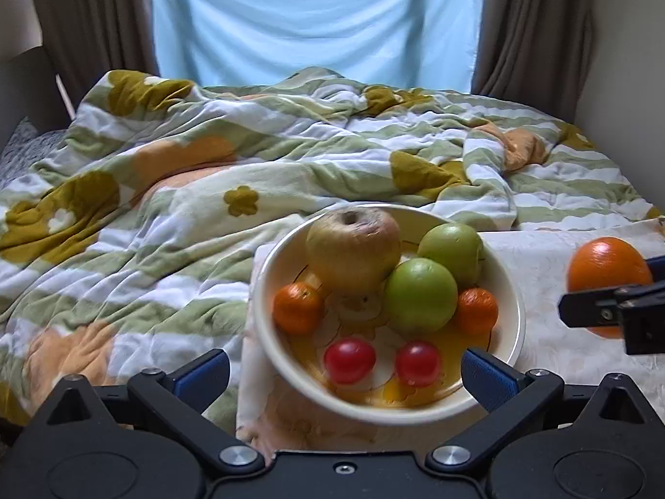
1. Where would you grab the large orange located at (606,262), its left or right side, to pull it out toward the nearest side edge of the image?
right
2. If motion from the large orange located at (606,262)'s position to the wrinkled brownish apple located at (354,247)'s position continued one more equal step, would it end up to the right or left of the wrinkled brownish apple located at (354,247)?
left
